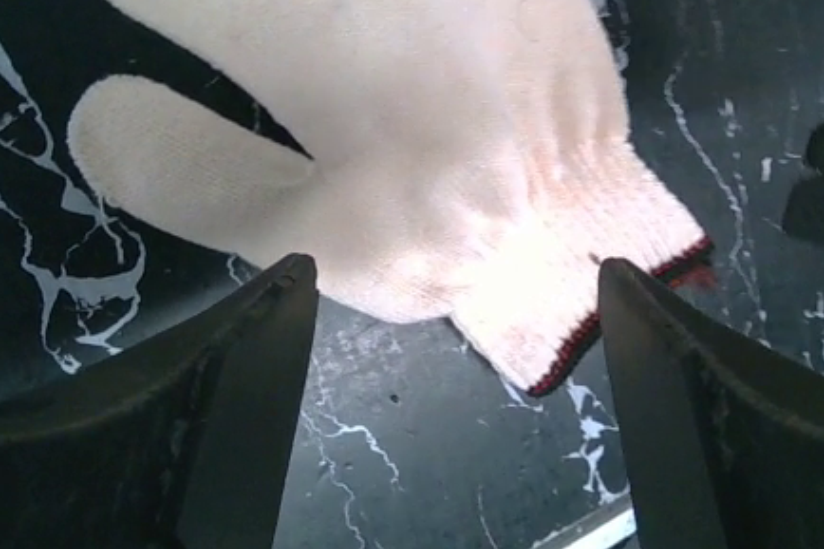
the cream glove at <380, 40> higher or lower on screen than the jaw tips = higher
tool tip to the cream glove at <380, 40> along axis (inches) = 2.7
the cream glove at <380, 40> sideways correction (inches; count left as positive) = 0.8
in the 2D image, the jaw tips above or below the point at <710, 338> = above
